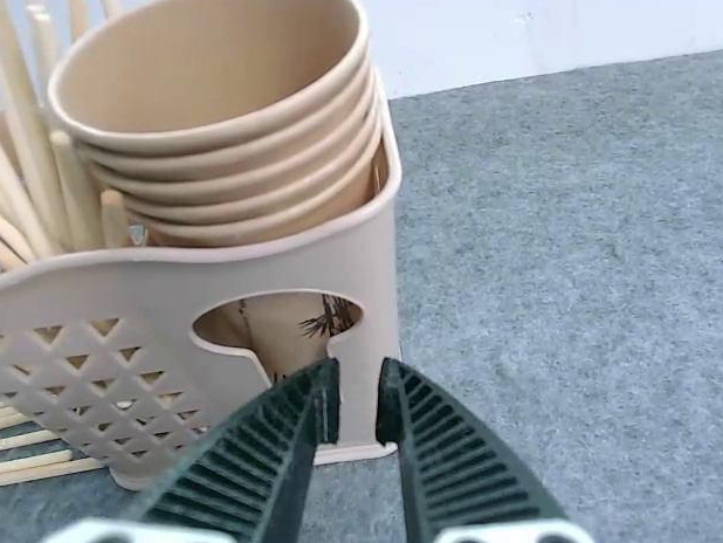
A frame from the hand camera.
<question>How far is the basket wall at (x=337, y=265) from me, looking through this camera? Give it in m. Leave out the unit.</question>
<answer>0.138</answer>
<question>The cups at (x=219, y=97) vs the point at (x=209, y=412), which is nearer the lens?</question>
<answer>cups at (x=219, y=97)</answer>
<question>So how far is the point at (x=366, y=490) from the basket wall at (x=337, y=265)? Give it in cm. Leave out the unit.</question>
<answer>14.0</answer>
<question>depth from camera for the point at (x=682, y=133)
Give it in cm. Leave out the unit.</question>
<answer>39.6</answer>
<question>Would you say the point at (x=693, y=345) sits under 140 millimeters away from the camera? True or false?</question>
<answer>false</answer>
